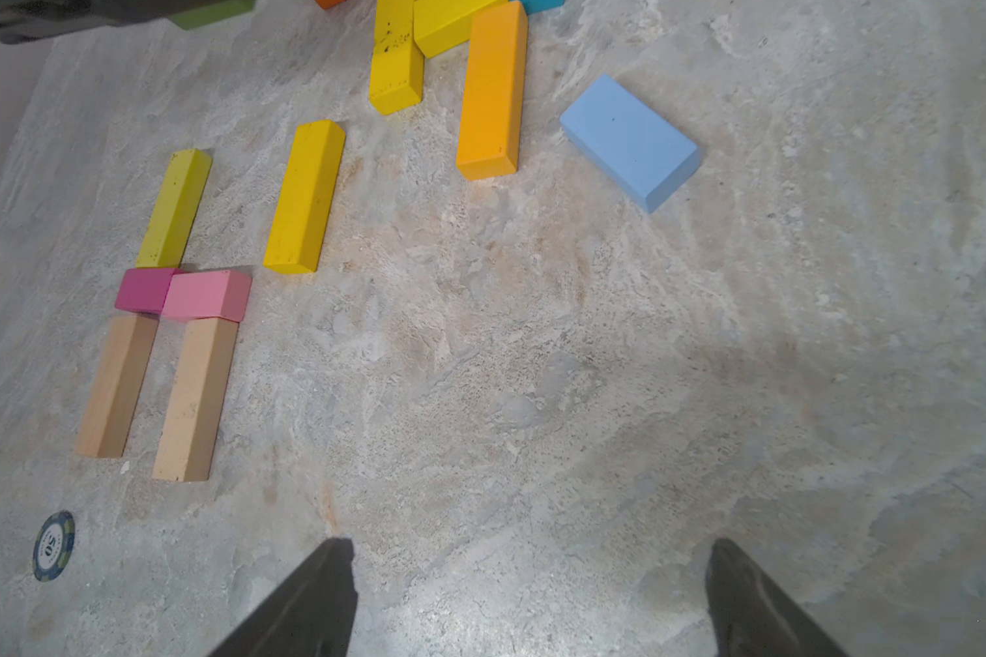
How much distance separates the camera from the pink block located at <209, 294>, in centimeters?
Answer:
About 28.0 cm.
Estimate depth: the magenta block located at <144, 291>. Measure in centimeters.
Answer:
Close to 31.0 cm.
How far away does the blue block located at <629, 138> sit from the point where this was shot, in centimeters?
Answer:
I'd estimate 19.1 cm.
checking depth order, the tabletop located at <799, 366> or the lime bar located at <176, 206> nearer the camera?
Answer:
It's the tabletop.
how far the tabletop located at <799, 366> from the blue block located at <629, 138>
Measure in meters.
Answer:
About 0.108 m.
